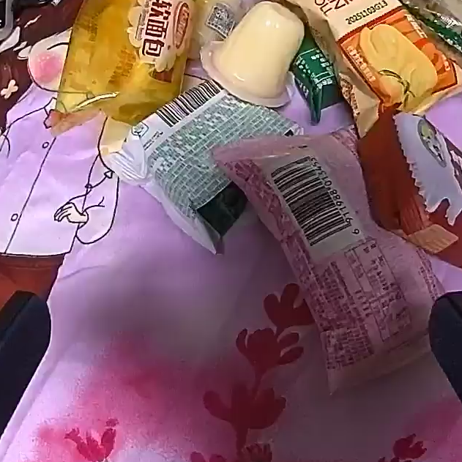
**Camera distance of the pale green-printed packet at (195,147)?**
19 centimeters

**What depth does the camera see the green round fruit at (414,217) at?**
I don't see any green round fruit in this image.

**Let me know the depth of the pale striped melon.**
There isn't a pale striped melon in this view.

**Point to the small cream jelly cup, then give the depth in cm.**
(261,52), 19 centimeters

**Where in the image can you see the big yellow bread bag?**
(129,30)

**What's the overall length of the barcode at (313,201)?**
3 centimeters

